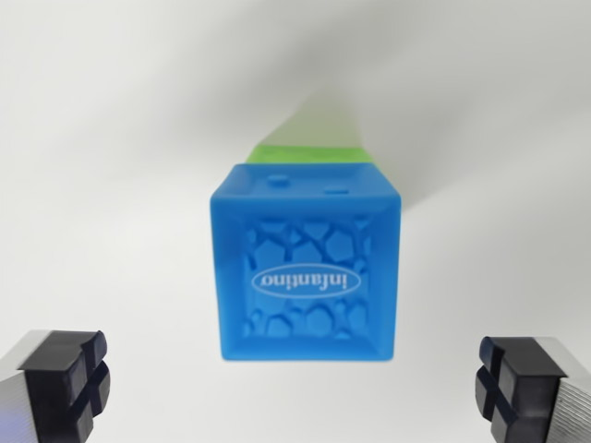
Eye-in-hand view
Q: Quick one: depth of the blue cube? (Unit: m) Tell me briefly.
A: The z-distance from the camera to the blue cube is 0.137 m.
Q: Tell me how wide the blue cube is. (Unit: m) Tell me briefly.
A: The width across the blue cube works out to 0.054 m.
